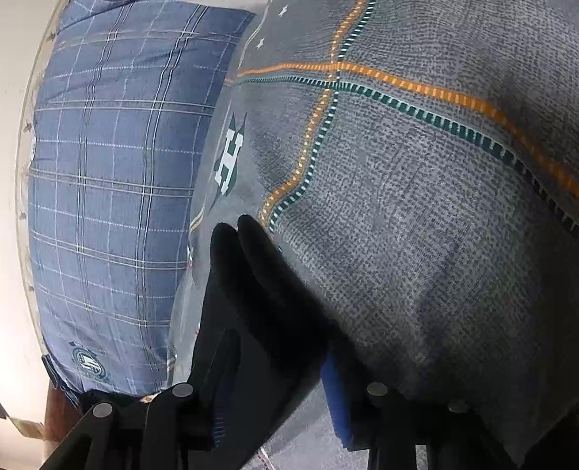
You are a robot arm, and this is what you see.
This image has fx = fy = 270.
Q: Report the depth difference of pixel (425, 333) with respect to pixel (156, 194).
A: -36.1cm
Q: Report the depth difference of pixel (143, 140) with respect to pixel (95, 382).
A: -18.5cm
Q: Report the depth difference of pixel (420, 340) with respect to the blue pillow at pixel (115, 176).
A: -33.3cm
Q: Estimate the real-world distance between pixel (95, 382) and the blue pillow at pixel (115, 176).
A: 63.9cm
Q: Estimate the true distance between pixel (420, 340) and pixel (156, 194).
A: 46.6cm
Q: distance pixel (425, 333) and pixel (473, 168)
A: 5.2cm
